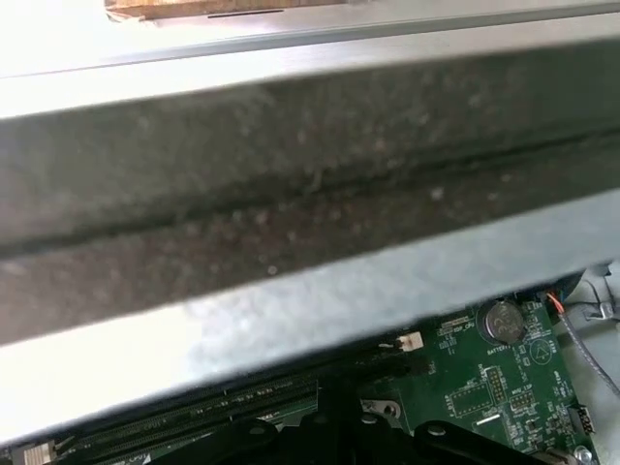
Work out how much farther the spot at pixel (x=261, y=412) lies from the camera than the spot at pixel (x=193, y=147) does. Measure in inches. By about 5.3 in.
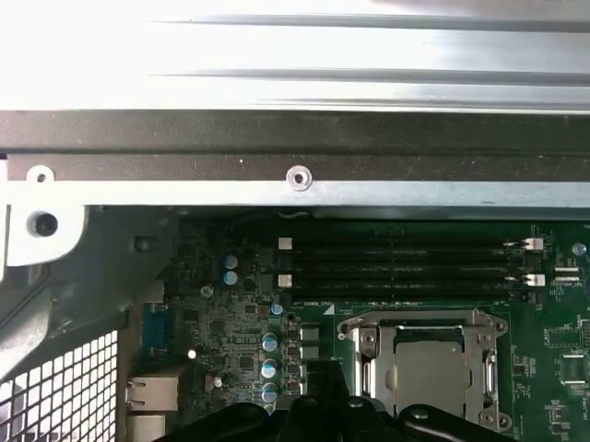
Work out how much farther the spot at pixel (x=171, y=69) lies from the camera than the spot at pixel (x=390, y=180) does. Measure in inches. By about 6.9 in.
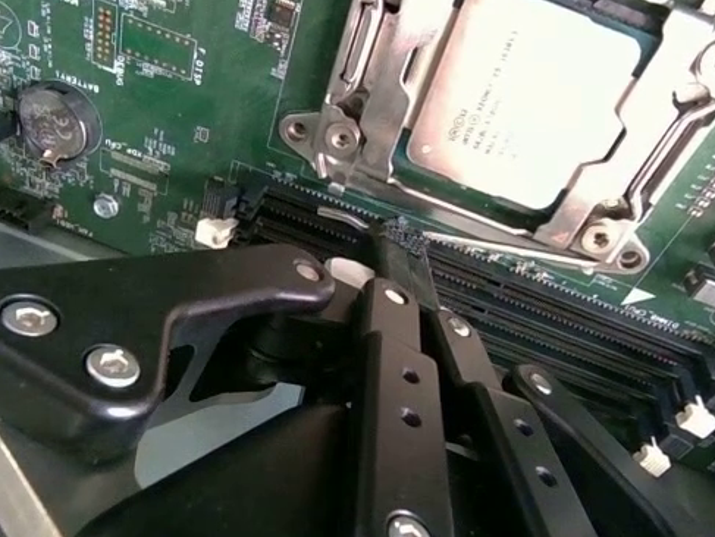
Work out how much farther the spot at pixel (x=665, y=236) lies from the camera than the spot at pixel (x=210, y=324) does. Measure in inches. By about 2.2 in.
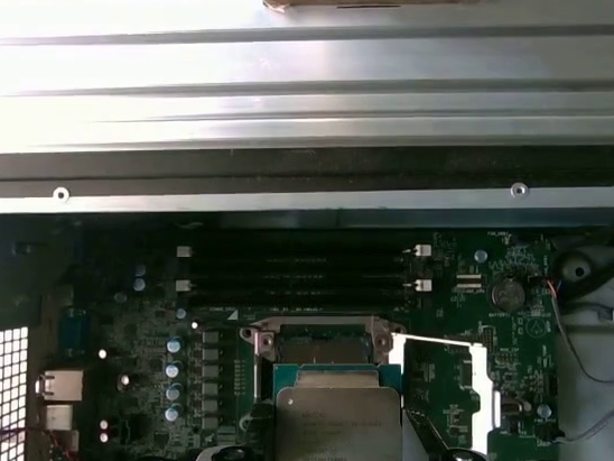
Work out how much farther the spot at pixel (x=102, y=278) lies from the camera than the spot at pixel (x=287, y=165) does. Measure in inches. By about 5.9 in.
